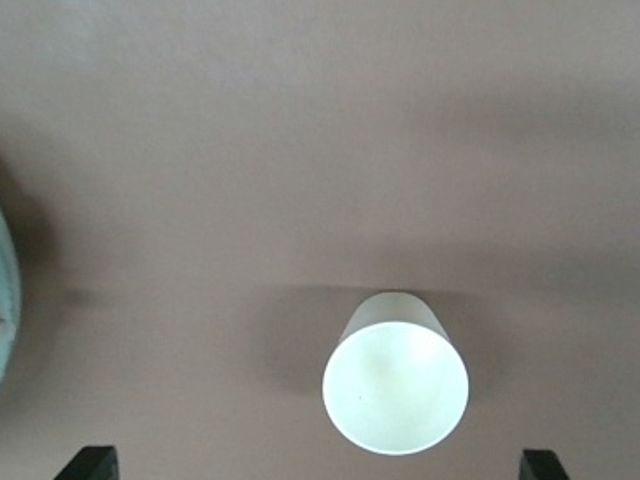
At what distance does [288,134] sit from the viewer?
0.410m

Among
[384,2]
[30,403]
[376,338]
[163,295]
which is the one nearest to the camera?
[376,338]

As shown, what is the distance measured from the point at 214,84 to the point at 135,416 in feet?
0.749

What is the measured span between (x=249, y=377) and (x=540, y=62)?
27.0 cm

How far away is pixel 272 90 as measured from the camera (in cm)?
40.5

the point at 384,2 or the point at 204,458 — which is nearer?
the point at 384,2

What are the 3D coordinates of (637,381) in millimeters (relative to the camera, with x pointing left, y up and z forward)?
(-207, -92, 430)

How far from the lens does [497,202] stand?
40.9 cm

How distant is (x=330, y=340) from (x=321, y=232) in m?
0.073

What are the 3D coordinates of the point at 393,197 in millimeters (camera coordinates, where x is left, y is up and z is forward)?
(-46, 26, 414)

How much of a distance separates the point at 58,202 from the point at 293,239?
5.86 inches

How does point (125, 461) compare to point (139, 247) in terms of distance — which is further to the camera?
point (125, 461)

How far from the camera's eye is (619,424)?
1.439ft

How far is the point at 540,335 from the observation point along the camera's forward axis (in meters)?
0.428

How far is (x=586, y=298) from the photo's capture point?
0.419 m

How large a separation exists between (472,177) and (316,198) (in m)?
0.096

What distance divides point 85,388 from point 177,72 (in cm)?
21.9

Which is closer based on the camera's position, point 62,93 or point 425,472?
point 62,93

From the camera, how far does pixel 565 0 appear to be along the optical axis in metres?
0.377

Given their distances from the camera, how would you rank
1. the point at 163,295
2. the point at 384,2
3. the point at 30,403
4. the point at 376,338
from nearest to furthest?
the point at 376,338 < the point at 384,2 < the point at 163,295 < the point at 30,403

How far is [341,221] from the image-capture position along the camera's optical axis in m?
0.421

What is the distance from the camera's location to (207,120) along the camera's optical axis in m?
0.413

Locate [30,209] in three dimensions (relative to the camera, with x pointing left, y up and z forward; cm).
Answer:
(18.1, 1.9, 43.7)
